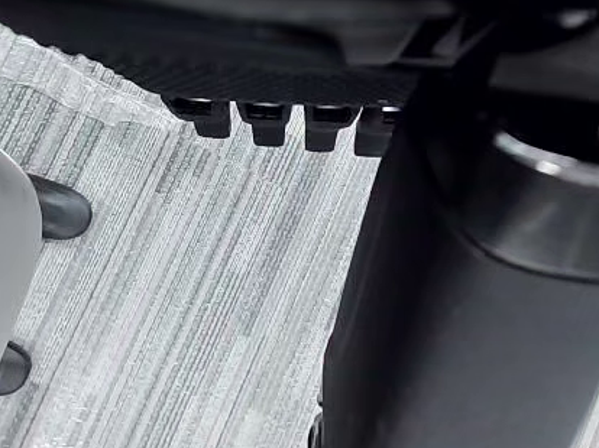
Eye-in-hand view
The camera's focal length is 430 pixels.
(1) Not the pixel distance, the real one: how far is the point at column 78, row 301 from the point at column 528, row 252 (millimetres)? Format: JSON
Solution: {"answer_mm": 602}
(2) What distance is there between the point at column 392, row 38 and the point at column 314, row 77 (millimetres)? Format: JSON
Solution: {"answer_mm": 14}
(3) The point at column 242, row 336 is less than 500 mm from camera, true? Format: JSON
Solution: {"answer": false}
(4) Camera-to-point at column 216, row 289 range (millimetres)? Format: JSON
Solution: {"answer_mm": 614}
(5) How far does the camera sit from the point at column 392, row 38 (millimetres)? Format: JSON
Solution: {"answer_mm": 49}
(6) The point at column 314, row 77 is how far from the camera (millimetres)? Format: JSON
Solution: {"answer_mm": 60}
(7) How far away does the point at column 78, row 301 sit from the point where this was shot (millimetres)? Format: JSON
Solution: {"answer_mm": 553}
